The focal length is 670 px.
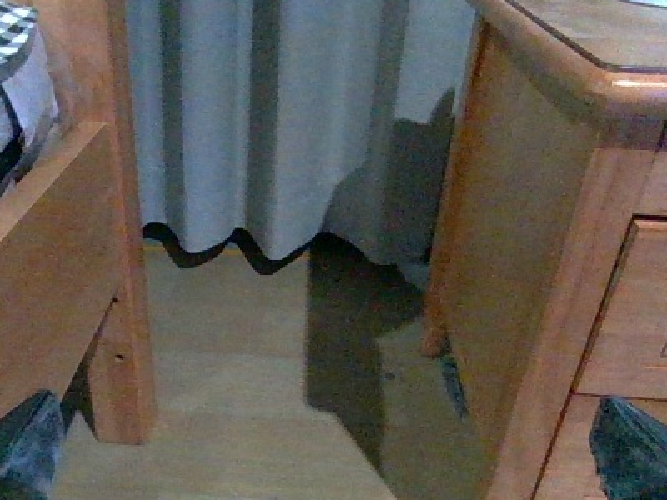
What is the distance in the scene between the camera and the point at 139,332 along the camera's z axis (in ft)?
2.14

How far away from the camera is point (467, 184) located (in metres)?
0.73

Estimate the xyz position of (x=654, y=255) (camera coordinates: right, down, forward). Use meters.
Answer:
(0.205, 0.004, 0.450)

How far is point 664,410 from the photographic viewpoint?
1.671ft

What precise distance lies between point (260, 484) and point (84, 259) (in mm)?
342

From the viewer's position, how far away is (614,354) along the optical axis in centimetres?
48.0

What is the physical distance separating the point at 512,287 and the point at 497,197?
0.10 m

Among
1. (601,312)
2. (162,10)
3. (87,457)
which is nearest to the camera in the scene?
(601,312)

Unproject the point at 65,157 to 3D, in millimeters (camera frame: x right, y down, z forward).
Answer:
(-194, -67, 467)

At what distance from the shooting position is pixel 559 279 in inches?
18.23

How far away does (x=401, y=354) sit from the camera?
3.042ft

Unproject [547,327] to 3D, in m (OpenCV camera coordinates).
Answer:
(0.149, 0.055, 0.482)

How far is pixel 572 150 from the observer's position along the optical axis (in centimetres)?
44.9

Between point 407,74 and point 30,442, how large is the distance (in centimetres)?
89.6

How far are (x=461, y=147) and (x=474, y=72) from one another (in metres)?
0.08

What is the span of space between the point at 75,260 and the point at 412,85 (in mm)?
594

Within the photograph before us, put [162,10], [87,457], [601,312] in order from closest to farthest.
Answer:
[601,312]
[87,457]
[162,10]

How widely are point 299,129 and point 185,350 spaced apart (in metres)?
0.36

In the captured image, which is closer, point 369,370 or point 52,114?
point 52,114

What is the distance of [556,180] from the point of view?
0.47m

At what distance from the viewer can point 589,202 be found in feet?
1.43

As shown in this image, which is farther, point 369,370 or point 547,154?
point 369,370

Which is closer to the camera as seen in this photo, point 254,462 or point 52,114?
point 52,114
